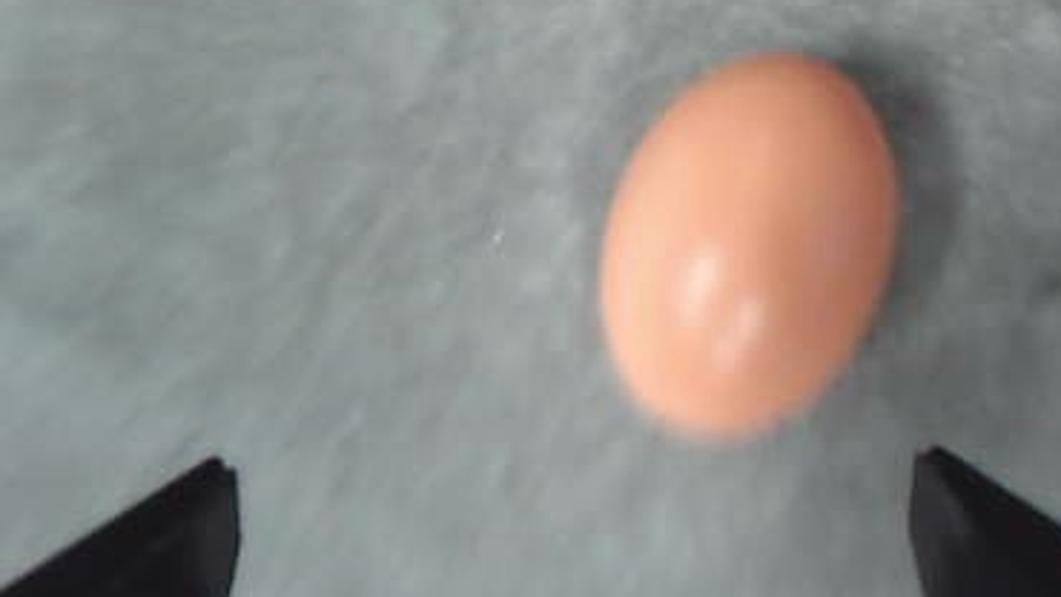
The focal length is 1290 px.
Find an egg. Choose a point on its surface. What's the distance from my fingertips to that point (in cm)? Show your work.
Where the fingertips would meet: at (583, 496), depth ≈ 12.3 cm
Egg: at (758, 202), depth ≈ 18.6 cm
Ahead = object depth − fingertip depth = 18.6 − 12.3 = 6.3 cm
Right of the fingertips ≈ 2.6 cm
Down from the fingertips ≈ -2.7 cm
Distance = √(ahead² + right² + down²) = √(6.3² + 2.6² + (-2.7)²) = 7.3 cm
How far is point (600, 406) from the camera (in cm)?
22.1
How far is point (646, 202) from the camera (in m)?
0.196
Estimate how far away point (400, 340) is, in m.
0.234
